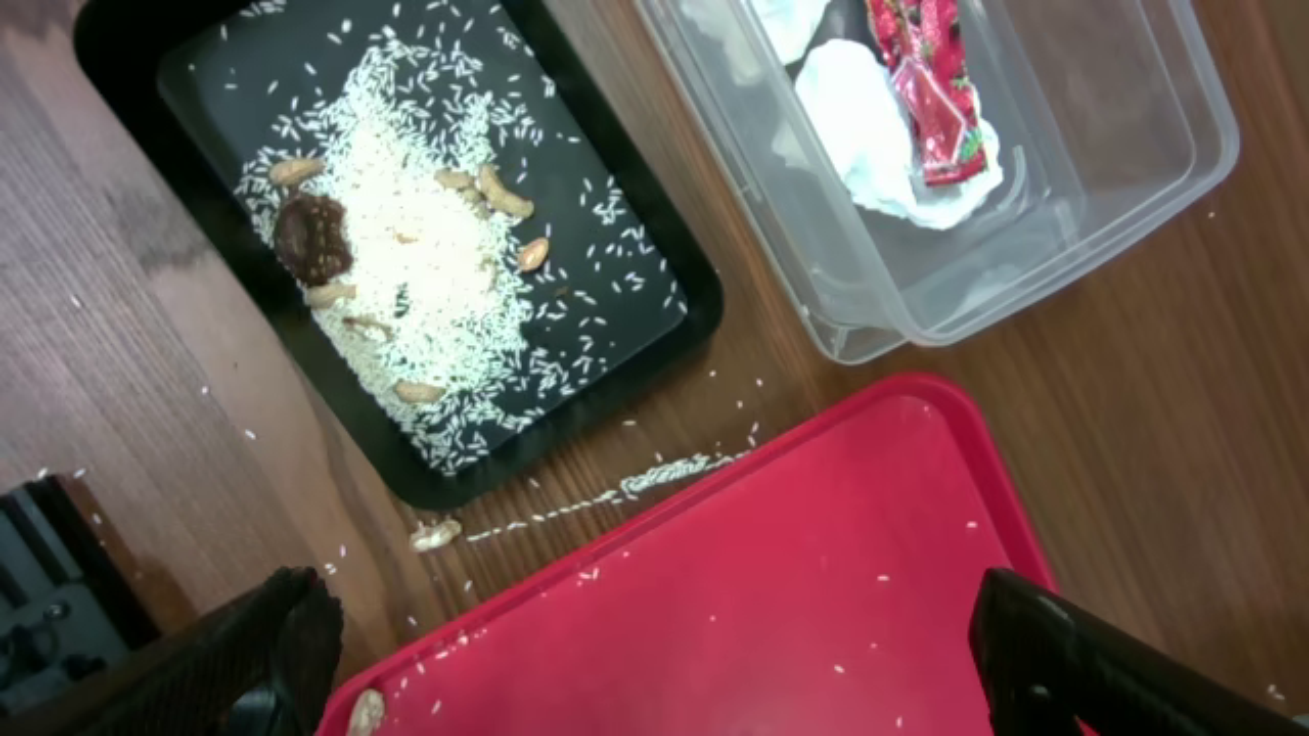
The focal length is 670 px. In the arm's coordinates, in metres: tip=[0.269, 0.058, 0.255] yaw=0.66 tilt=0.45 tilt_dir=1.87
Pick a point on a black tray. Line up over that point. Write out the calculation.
Black tray: at (138, 39)
Where the gripper would land: (569, 416)
Offset right in the image ≈ -0.200 m
Offset up in the image ≈ 0.177 m
Image right, in the arm's axes = (cos(yaw), sin(yaw)) = (cos(0.66), sin(0.66)) = (0.790, 0.613)
Image up, in the arm's axes = (-sin(yaw), cos(yaw)) = (-0.613, 0.790)
Move = offset right × image right + offset up × image up = -0.200 × (0.790, 0.613) + 0.177 × (-0.613, 0.790) = (-0.267, 0.017) m
Goal = tip + move = (0.269, 0.058) + (-0.267, 0.017) = (0.002, 0.075) m
Distance to move = √((-0.267)² + 0.017²) = 0.268 m
Lined up before moving (within 0.02 m)? 0.268 ≥ 0.02, so no
